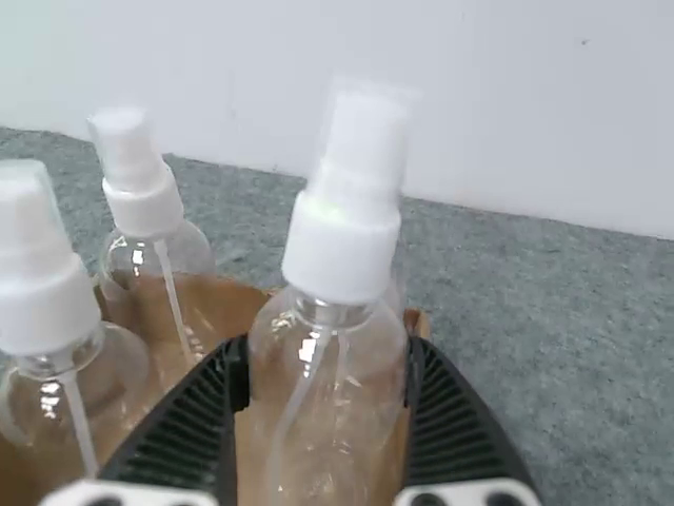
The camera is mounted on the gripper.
> Tell me: the spot at pixel (324, 43) or the spot at pixel (329, 323), which is nearer the camera?
The spot at pixel (329, 323).
> How far does the spot at pixel (658, 491) lie from the point of view of this shot? Roughly is fine. Write numbers in words.
Twenty-one centimetres.
> Could you work out the distance between the spot at pixel (490, 111) and the spot at pixel (329, 323)? Roughly is fine. Write numbers in words.
Thirty centimetres.
> Camera-to-spot at pixel (265, 405) range? Roughly is fine. Write numbers in words.
Thirteen centimetres.
> Tell me how far it is between the spot at pixel (223, 458) and the spot at pixel (265, 405). Roughly is fine. Write numbers in words.
Four centimetres.
> Along the viewing direction, how far away is the spot at pixel (490, 111)? Roughly is fine. Write numbers in words.
Thirty-six centimetres.
> Depth reading at the spot at pixel (324, 481)? Roughly is fine. Write numbers in words.
Fourteen centimetres.
